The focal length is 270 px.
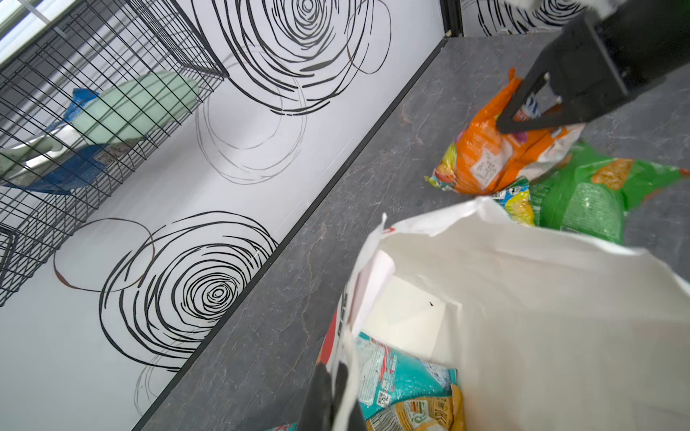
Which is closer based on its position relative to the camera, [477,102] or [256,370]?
[256,370]

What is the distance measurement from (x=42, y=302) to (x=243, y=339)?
28.2 centimetres

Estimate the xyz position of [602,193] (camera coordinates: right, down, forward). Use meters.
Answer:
(0.217, -0.017, 0.240)

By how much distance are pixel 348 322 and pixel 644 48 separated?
25.7 centimetres

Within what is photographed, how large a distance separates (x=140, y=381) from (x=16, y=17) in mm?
527

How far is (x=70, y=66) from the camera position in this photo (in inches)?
10.83

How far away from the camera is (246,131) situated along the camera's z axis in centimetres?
45.3

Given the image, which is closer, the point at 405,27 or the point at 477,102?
the point at 477,102

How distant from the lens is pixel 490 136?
0.29 meters

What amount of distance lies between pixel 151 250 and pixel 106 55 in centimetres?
26.2

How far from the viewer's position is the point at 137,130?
0.673 ft

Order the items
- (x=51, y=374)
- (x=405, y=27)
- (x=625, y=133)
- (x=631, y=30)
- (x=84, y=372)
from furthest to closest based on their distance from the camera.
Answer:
(x=405, y=27), (x=84, y=372), (x=51, y=374), (x=625, y=133), (x=631, y=30)

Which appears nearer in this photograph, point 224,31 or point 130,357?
point 224,31

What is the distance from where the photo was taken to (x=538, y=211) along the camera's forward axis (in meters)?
0.28

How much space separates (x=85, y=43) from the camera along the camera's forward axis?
276mm

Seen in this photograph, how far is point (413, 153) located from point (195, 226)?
15.93 inches

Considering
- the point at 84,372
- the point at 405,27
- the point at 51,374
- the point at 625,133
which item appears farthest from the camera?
the point at 405,27

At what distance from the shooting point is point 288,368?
39.6cm

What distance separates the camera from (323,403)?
7.2 cm

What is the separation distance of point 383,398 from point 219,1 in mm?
484

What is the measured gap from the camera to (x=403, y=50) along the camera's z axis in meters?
0.60

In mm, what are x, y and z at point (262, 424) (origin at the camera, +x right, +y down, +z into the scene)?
(-116, 275, 370)

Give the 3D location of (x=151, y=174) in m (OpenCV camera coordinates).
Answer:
(-0.286, -0.057, 0.386)
